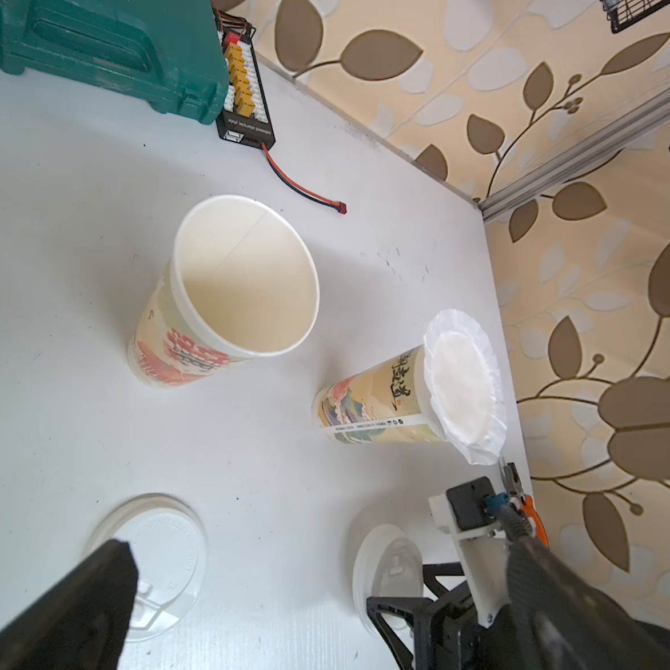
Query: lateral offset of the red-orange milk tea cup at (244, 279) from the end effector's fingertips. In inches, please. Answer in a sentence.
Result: The left/right displacement of the red-orange milk tea cup at (244, 279) relative to the tool tip is 2.1 inches left.
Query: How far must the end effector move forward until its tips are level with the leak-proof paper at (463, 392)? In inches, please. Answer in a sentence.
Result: The approach depth from the fingertips to the leak-proof paper at (463, 392) is about 7.4 inches.
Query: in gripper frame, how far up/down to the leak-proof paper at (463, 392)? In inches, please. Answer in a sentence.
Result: For the arm to point straight at the leak-proof paper at (463, 392), its up/down shift in the gripper's frame is 3.1 inches down.
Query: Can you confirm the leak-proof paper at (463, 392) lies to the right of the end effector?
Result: yes
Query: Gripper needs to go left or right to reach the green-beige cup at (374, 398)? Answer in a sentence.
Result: Compared with the jaws, the green-beige cup at (374, 398) is off to the right.
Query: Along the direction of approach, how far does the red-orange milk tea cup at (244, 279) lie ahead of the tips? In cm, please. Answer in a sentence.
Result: The red-orange milk tea cup at (244, 279) lies ahead of the gripper tips, along the gripper axis, by 19.5 centimeters.
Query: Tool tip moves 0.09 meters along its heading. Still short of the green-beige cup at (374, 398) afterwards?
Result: yes
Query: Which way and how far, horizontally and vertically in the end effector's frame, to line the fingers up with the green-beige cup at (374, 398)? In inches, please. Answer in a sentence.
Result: To center the green-beige cup at (374, 398) on the tool axis, the gripper moves 1.8 inches right and 4.0 inches down.
